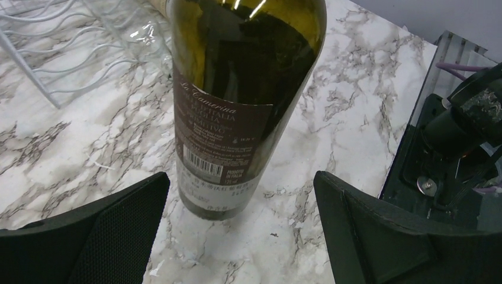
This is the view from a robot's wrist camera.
- Suppose you trimmed away the left half of the picture. Would most of the marble at pixel (80, 150) remain?
A: yes
B: no
- B
- Would the bottle at pixel (248, 41) need a longer hook than the marble at pixel (80, 150) to pull it in to the camera?
A: yes
B: no
- B
- Someone told to hand over the right one of the marble at pixel (80, 150) and the bottle at pixel (248, 41), as seen in this photo, gives the marble at pixel (80, 150). Was that wrong?
A: yes
B: no
- A
- If the two objects were actually the same size, which would look smaller in the image, the bottle at pixel (248, 41) or the marble at pixel (80, 150)?
A: the marble
B: the bottle
- A
